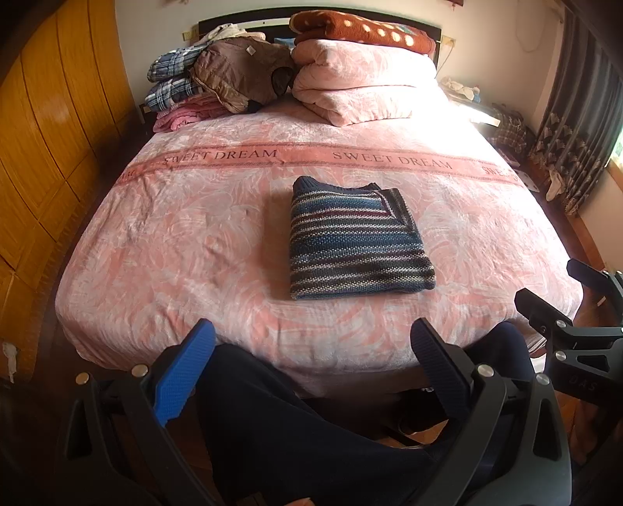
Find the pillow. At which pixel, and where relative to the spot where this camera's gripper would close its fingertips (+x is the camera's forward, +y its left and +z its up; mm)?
(362, 82), offset (562, -182, 671)

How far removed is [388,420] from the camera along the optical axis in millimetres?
667

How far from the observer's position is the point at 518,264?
1.506 ft

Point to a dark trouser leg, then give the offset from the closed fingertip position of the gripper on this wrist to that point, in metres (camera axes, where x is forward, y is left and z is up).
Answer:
(296, 428), offset (0.119, 0.021, -0.185)

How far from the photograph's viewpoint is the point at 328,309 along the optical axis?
40.1 cm

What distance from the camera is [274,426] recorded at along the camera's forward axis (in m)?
0.247

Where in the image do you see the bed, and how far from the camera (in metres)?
[175, 241], 0.477 metres

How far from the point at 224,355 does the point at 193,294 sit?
140mm

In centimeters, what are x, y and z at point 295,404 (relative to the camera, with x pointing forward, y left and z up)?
(31.2, 2.6, -22.2)

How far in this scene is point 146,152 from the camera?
0.766 m

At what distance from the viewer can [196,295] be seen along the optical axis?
40.4 cm

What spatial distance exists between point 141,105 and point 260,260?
6.504 feet

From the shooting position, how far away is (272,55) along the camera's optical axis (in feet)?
2.558

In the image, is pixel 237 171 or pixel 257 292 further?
pixel 237 171

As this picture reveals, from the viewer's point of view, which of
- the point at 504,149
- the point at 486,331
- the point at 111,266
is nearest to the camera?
the point at 486,331

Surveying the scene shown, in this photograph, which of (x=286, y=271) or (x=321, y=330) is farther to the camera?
(x=286, y=271)

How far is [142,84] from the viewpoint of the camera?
4.409 ft

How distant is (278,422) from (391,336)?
22.5 centimetres

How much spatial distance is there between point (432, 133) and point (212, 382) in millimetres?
1092

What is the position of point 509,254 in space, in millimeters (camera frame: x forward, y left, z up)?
(476, -520, 6)
